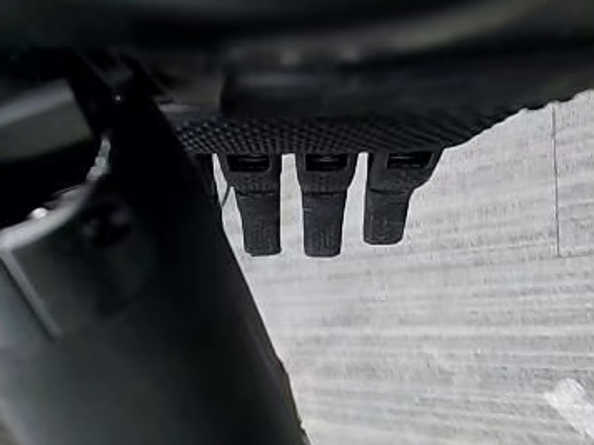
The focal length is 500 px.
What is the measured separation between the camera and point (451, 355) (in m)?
0.64

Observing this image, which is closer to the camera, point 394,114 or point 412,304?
point 394,114

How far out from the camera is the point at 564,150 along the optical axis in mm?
594

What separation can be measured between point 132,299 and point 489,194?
64.8cm

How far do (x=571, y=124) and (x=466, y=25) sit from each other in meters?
0.63

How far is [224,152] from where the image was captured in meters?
0.10

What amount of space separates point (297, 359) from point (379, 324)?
16.5cm

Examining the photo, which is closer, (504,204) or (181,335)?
(181,335)

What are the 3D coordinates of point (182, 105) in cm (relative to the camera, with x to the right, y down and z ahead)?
(-1.5, -1.5, 6.8)

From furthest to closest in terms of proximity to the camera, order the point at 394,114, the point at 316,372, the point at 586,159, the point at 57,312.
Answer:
the point at 316,372 > the point at 586,159 > the point at 394,114 > the point at 57,312

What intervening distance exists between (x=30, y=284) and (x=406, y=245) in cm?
68.4

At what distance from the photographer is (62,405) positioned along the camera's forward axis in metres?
0.05

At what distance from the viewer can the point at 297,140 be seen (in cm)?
9.2

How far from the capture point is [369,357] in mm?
717

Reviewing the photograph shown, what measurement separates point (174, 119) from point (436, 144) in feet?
0.16

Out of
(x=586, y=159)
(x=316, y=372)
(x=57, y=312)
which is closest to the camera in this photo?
(x=57, y=312)

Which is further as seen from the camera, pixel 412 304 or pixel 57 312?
pixel 412 304

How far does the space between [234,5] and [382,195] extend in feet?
0.36

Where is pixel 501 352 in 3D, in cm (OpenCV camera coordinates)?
(25.1, 16.0, 60.4)

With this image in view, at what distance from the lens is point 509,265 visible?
61.3cm

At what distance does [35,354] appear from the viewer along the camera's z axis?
0.144 ft

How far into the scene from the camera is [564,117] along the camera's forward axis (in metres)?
0.60

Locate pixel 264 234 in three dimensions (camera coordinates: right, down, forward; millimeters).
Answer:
(-11, 4, 169)
